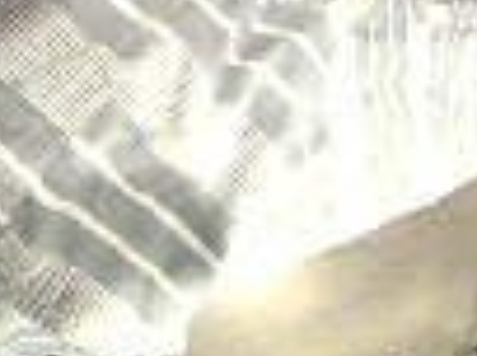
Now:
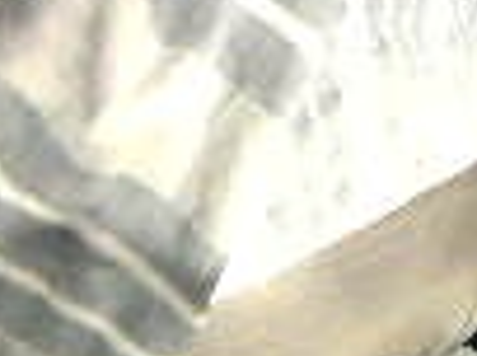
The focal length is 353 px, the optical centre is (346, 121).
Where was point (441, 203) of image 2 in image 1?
[450, 212]
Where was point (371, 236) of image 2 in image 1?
[394, 233]
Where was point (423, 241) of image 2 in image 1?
[434, 242]
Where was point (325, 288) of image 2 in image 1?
[358, 271]
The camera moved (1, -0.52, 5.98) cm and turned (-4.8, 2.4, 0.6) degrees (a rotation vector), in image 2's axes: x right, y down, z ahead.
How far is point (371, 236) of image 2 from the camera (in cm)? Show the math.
In image 1: (394, 233)
Lens distortion: small
Without the rotation = (394, 233) rotated by (4.8, -2.4, -0.6) degrees = (379, 200)
Disparity in y = 200 - 236 = -36 px
Pixels from centre = 200 - 121 = 79 px
Depth = (focal length * move down - pixels from centre * move ahead) / disparity = (353 * (-0.52) - 79 * 5.98) / (-36) = (-183.56 - 472.42) / (-36) = -655.98 / (-36) = 18.2 cm
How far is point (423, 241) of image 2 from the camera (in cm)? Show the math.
In image 1: (434, 242)
Lens distortion: too large to triangulate
Estimated depth ≈ 22.8 cm
